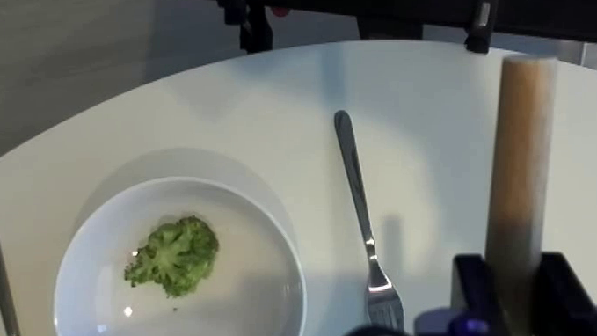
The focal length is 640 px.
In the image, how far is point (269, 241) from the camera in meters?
0.50

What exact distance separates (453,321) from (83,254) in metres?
0.41

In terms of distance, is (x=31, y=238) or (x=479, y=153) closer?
(x=479, y=153)

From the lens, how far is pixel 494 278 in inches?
6.00

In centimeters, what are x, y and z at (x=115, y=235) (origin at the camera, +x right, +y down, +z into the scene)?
(-13.4, 5.1, 50.1)

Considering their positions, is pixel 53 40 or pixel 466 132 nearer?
pixel 466 132

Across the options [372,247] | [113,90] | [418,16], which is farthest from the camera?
[113,90]

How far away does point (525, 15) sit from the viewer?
0.53 metres

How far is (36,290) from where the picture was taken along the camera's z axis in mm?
539

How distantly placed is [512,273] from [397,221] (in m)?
0.35

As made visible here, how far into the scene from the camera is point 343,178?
51.6 cm

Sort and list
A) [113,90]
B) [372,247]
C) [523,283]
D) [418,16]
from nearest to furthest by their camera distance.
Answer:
[523,283] → [372,247] → [418,16] → [113,90]

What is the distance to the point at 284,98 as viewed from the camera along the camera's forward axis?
53.5 cm

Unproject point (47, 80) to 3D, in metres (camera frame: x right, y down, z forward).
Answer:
(-0.491, -0.170, 1.392)

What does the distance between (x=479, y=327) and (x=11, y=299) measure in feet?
1.64

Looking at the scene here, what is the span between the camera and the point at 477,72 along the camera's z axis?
1.686 ft

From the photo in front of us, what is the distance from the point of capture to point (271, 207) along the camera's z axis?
0.52 metres

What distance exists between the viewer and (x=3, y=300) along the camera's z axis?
1.761 ft

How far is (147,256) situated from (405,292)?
0.648 ft

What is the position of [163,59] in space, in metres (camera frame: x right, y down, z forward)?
(-0.264, -0.214, 1.367)

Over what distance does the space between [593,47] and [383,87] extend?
0.95m

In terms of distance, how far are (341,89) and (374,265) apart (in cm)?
14.5
